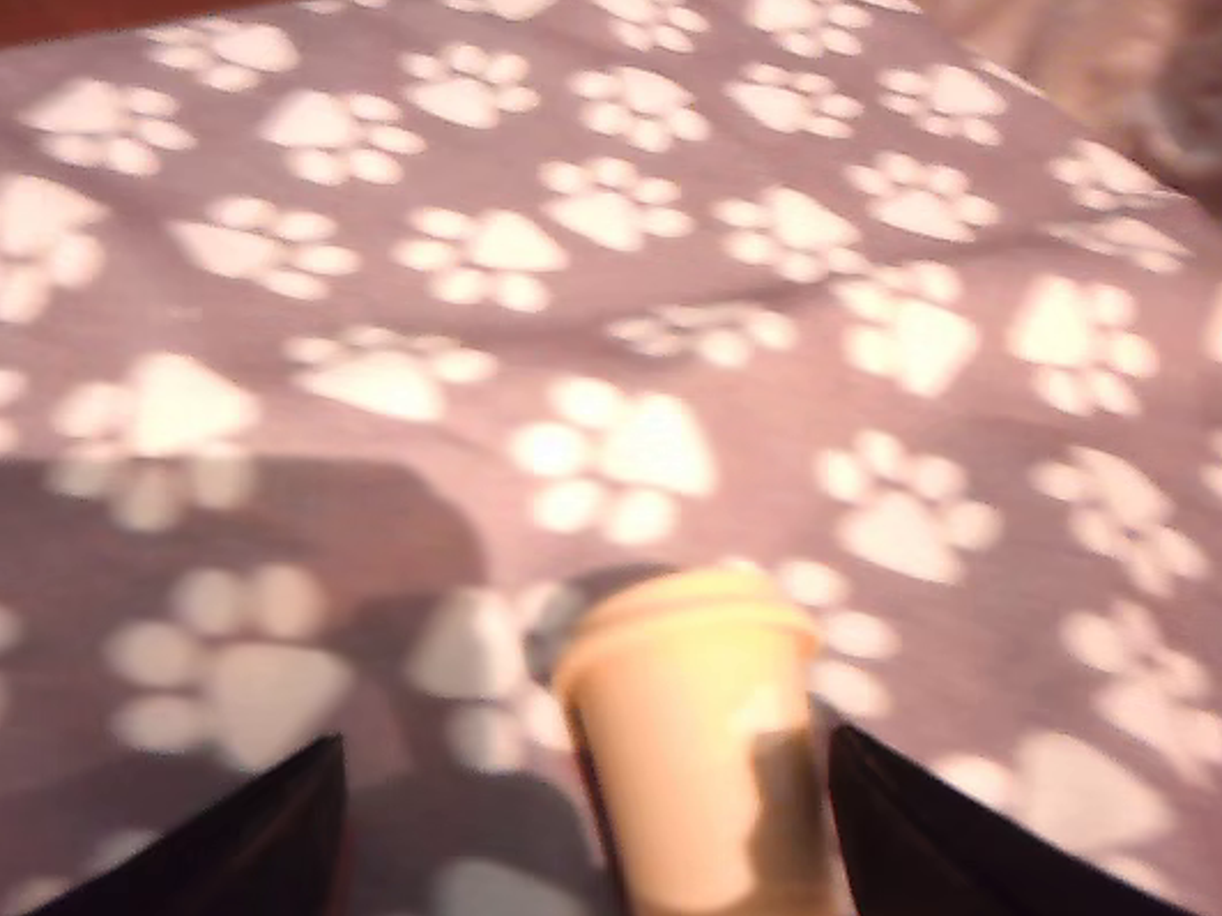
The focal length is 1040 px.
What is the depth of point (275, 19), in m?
0.257
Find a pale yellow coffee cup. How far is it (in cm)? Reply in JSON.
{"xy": [680, 675], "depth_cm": 13.0}
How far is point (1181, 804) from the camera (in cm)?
15.4
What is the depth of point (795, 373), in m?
0.193
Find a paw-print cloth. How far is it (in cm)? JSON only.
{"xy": [265, 357], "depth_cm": 18.1}
